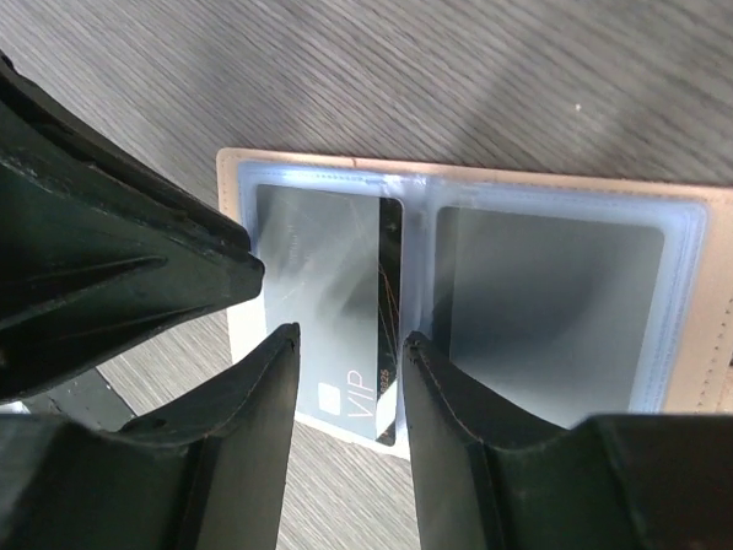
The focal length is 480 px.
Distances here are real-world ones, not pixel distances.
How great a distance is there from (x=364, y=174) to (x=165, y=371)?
0.156 m

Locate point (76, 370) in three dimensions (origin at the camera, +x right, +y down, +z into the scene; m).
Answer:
(-0.077, 0.025, 0.125)

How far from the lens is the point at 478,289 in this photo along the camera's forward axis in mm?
139

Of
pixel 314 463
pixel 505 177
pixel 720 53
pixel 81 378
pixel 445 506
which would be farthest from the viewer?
pixel 81 378

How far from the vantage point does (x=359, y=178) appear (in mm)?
148

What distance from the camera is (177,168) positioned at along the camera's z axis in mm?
189

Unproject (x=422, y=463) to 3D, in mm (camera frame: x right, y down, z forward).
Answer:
(12, 40, 101)

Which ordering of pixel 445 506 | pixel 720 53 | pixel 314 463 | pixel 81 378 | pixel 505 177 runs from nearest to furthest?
1. pixel 445 506
2. pixel 720 53
3. pixel 505 177
4. pixel 314 463
5. pixel 81 378

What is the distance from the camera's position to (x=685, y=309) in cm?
11.5

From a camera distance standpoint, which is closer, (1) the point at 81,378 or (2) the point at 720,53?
(2) the point at 720,53

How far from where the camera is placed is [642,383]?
0.125 m

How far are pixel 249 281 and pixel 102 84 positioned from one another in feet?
0.388

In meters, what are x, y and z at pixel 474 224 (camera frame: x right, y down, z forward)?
(0.030, -0.014, 0.135)

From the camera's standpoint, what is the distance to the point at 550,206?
4.87 inches

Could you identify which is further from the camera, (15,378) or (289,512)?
(289,512)

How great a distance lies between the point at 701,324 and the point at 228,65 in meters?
0.158

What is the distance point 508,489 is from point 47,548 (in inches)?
1.68

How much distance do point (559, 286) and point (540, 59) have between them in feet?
0.187

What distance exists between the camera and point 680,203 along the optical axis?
109 mm

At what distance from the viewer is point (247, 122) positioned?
16.5 cm

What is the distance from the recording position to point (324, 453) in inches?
7.74

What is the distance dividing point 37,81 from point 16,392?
0.169m
